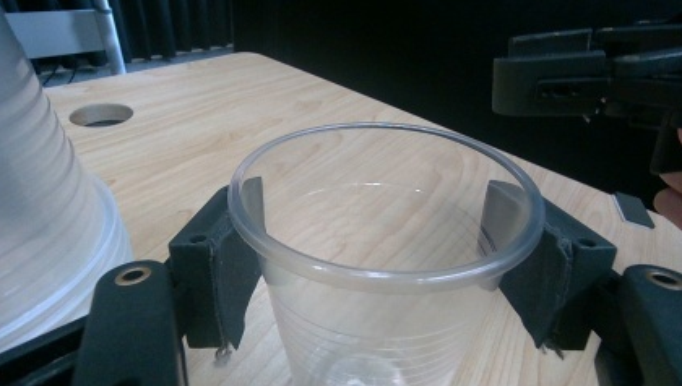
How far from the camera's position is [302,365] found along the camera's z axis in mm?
87

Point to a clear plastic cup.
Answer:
[379, 331]

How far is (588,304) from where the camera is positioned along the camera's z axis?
0.072 m

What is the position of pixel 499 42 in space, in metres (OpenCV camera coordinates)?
(0.448, -0.425, 0.990)

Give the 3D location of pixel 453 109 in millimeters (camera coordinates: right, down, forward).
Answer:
(371, -276, 1157)

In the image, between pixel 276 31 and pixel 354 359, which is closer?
pixel 354 359

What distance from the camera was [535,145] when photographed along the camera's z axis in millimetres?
1031

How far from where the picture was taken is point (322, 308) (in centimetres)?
7.1

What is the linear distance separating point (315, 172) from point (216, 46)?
8.418 ft

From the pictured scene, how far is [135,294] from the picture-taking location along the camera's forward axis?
6.2 cm

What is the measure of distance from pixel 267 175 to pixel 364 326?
50 millimetres

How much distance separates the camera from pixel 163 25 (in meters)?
1.971

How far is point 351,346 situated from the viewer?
7.5 cm

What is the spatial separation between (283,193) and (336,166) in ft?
0.087

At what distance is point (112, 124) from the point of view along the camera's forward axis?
0.337 m

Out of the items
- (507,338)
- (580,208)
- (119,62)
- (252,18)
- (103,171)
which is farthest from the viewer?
(119,62)

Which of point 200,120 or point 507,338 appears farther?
point 200,120

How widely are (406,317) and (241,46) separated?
143.9 cm
